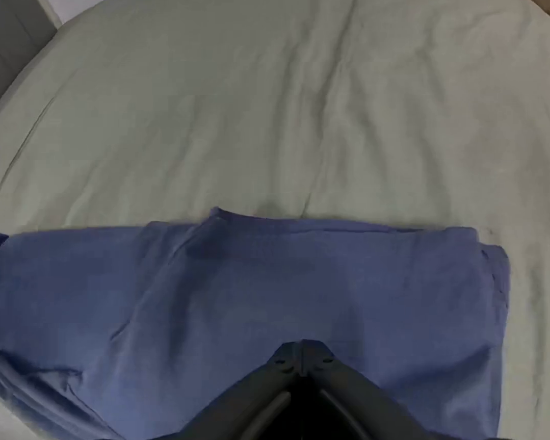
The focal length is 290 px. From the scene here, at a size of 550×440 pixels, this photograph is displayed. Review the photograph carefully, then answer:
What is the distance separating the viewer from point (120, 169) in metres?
0.248

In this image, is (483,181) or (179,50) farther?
(179,50)

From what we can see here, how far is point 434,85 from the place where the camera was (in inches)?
8.52

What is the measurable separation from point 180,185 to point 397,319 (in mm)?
179

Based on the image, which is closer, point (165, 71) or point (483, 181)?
point (483, 181)

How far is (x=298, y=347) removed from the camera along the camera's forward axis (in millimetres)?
95

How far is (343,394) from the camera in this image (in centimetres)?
6.7

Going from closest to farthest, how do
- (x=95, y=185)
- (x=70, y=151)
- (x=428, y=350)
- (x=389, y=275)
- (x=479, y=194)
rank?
(x=428, y=350), (x=389, y=275), (x=479, y=194), (x=95, y=185), (x=70, y=151)

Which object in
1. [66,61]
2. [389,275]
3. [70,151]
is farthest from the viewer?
[66,61]

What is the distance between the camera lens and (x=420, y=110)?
0.205m

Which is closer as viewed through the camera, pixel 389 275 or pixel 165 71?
pixel 389 275

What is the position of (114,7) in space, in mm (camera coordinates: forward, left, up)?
(607, 473, 607)

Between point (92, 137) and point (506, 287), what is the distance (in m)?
0.406

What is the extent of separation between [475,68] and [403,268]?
0.780 ft

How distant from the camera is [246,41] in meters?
0.303

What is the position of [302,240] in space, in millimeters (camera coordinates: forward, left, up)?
(168, -16, -12)

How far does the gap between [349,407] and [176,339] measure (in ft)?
0.392

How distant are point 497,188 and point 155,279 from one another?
0.241 metres

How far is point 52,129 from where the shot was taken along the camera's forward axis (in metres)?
0.336

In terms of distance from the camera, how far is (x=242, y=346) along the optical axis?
14.4cm

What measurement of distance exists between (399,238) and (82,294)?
0.227 metres

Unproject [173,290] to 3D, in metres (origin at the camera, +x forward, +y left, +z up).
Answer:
(0.165, 0.062, -0.042)

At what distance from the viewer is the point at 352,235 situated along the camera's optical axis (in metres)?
0.162
